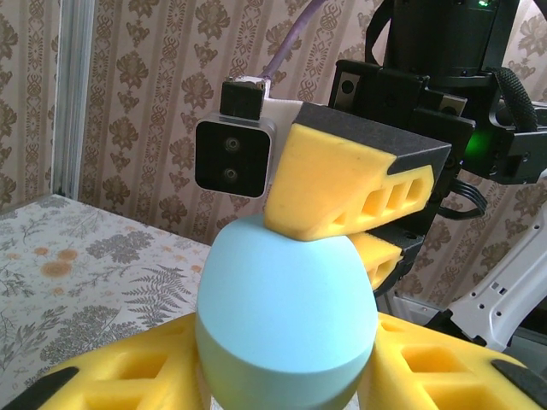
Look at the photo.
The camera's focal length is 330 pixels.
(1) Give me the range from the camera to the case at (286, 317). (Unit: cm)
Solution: Close to 7 cm.
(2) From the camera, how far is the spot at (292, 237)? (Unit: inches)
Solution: Around 4 in.
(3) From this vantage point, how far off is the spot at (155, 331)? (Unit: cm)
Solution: Looks like 8 cm.
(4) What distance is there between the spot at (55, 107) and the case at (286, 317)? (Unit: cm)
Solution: Roughly 80 cm.
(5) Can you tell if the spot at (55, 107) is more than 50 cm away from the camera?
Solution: yep
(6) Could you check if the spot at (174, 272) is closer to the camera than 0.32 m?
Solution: nope
